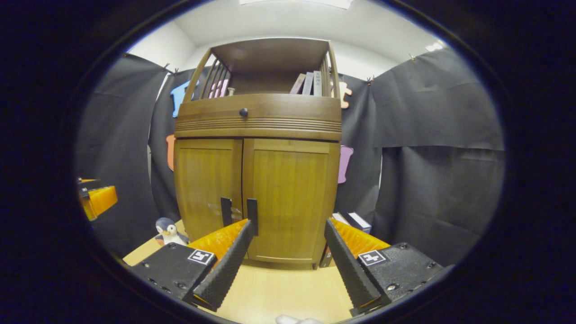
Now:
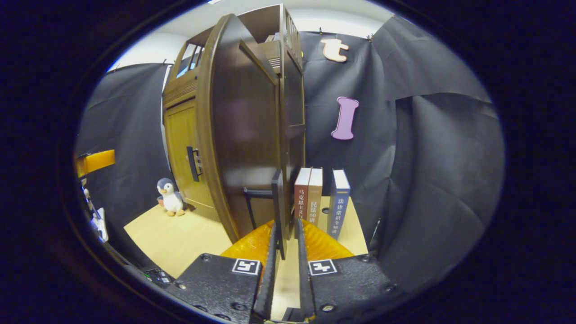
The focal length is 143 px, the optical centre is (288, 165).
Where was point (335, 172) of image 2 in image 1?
[350, 214]
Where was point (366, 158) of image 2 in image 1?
[355, 196]
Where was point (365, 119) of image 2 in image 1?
[356, 164]
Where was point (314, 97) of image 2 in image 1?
hidden
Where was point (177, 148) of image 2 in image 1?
[193, 191]
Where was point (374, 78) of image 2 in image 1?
[367, 126]
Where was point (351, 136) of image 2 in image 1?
[344, 180]
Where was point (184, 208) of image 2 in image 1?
hidden
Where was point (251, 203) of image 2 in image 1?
hidden
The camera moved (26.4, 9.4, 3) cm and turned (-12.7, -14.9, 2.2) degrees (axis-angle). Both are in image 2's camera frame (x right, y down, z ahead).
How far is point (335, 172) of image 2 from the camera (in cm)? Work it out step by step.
Match in image 1: (350, 214)
Lens distortion: too large to triangulate
Depth ≈ 48.4 cm
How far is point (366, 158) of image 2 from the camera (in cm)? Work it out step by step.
Match in image 1: (355, 196)
Lens distortion: too large to triangulate
Depth ≈ 86.5 cm
